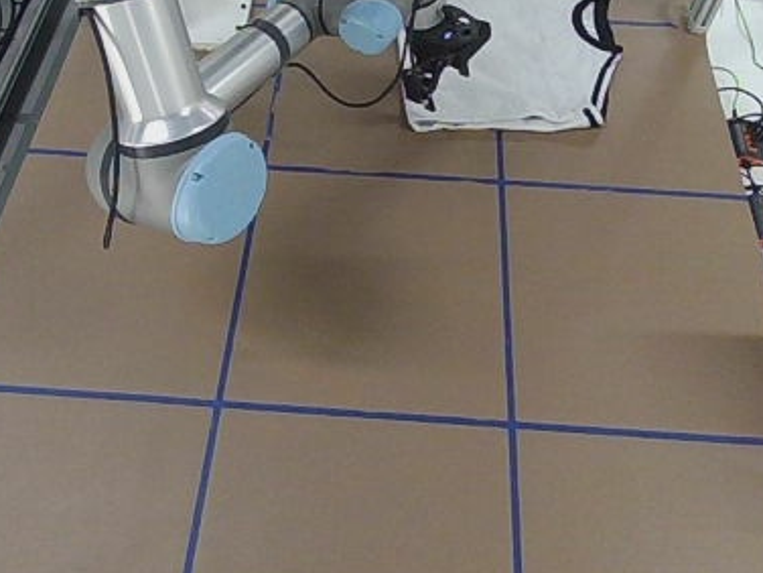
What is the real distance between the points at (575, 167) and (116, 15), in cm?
82.7
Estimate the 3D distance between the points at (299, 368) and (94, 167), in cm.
41.5
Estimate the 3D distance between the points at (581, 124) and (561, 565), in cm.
70.4
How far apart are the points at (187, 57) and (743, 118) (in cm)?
110.6
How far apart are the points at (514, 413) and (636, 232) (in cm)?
36.9
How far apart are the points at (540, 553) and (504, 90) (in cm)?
73.9
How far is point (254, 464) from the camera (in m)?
0.977
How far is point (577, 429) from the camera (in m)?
1.002
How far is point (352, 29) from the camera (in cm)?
100.4
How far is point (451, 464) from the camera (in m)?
0.976
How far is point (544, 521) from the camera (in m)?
0.936
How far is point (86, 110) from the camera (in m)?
1.319
